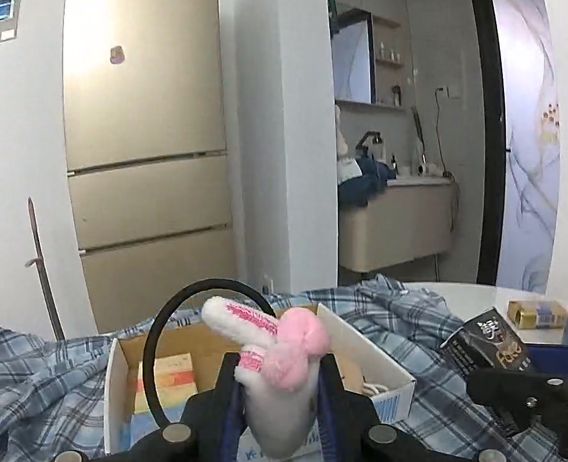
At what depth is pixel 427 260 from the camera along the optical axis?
7.570 ft

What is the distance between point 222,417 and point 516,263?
2155 mm

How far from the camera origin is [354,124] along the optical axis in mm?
2010

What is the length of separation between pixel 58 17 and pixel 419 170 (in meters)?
2.107

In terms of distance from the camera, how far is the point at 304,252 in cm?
149.7

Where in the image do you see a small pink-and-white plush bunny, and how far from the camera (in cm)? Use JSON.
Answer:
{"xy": [279, 374], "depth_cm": 9.9}

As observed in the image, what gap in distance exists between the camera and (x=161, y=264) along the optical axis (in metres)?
1.141

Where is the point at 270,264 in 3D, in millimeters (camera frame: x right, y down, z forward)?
(-59, 152, 1638)

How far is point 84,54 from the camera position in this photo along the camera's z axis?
35.77 inches

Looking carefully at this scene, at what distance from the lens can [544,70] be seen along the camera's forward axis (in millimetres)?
1421

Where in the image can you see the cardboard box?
(389, 380)

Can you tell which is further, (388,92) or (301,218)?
(388,92)

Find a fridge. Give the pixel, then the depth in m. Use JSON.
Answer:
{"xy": [149, 155], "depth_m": 1.070}

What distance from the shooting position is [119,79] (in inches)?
38.56

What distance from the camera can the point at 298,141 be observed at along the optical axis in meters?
1.398

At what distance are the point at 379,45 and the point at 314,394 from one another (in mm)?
2322

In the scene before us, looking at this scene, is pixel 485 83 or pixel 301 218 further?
pixel 485 83

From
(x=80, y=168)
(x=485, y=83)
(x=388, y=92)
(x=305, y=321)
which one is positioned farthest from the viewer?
(x=388, y=92)

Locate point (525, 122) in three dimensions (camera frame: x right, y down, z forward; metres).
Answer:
(1.296, -0.623, 1.599)

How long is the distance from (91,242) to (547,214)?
81.57 inches
